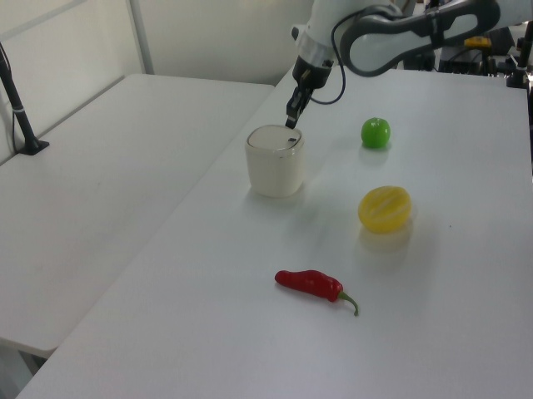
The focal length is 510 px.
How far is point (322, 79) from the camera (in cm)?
103.8
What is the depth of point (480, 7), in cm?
80.3
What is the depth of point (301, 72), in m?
1.03
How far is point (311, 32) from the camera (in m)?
0.97
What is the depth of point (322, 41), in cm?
96.9
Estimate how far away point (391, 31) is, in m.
0.85
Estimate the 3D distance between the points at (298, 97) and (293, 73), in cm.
5.1
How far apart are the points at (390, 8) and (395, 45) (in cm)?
11.2
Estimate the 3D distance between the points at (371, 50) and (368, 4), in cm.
12.2
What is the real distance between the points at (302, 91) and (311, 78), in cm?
3.5
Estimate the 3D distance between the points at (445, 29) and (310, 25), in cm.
26.3
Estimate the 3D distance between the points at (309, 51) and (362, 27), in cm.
15.3
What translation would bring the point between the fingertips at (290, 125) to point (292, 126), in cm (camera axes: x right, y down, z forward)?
0.5, 0.3, -1.0
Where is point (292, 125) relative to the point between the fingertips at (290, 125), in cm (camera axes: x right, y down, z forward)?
0.5, 0.2, -1.4
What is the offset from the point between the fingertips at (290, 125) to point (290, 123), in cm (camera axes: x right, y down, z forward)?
-0.1, -0.3, -1.8
